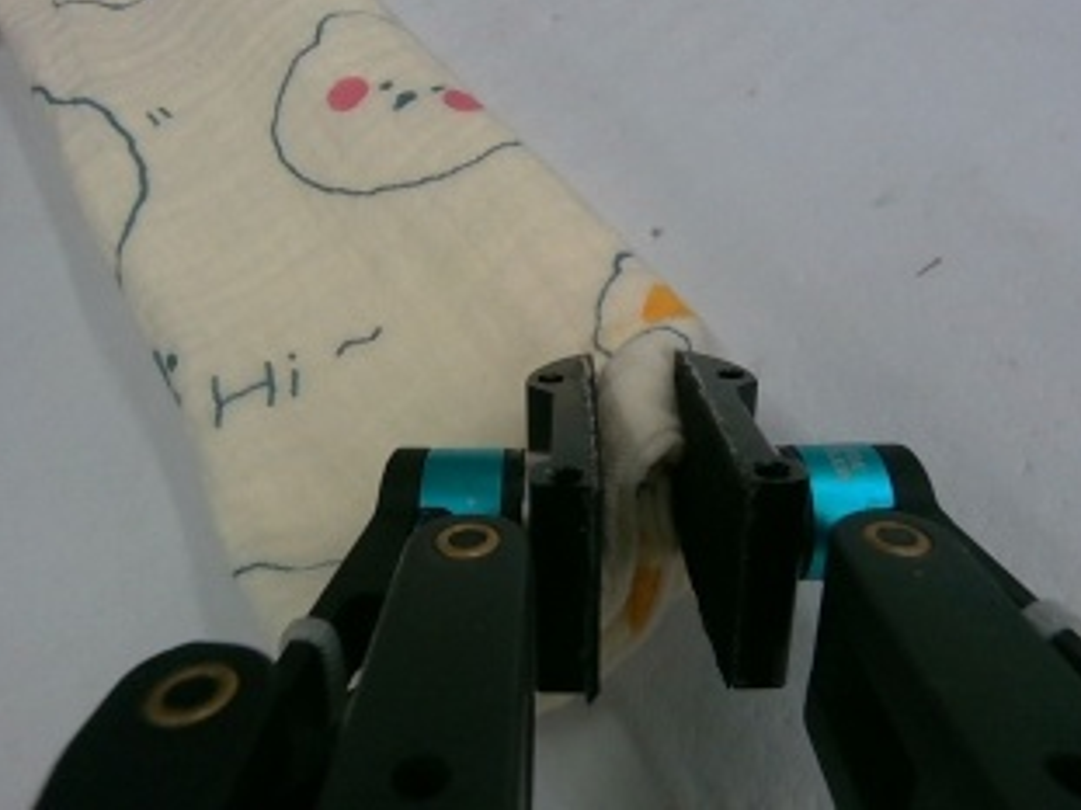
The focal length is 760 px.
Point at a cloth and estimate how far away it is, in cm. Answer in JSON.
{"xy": [363, 262], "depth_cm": 12.0}
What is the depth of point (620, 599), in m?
0.090
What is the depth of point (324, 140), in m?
0.138
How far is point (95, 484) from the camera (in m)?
0.139
